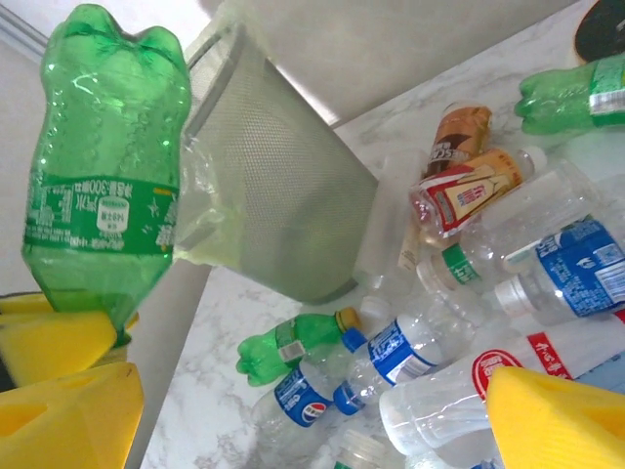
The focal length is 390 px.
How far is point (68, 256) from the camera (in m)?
0.153
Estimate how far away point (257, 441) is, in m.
0.488
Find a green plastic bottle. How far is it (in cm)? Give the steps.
Position in the image: (103, 191)
Edge pixels: (88, 309), (122, 30)
Apparent size = sqrt((122 - 88)^2 + (309 - 30)^2) = 281 px
True size ≈ 11.9 cm
Distance = focal length * true size / apparent size = 390 * 11.9 / 281 = 16.5 cm
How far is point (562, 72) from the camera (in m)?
0.360
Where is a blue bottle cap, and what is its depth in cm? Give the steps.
Position in the image: (346, 401)
Edge pixels: (337, 389), (356, 413)
Apparent size = sqrt((356 - 337)^2 + (413 - 389)^2) = 31 px
True size ≈ 2.9 cm
Distance = focal length * true size / apparent size = 390 * 2.9 / 31 = 36.5 cm
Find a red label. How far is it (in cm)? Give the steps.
Position in the image: (493, 359)
Edge pixels: (473, 384), (509, 354)
Apparent size = sqrt((509 - 473)^2 + (384 - 354)^2) = 47 px
True size ≈ 3.4 cm
Distance = focal length * true size / apparent size = 390 * 3.4 / 47 = 28.2 cm
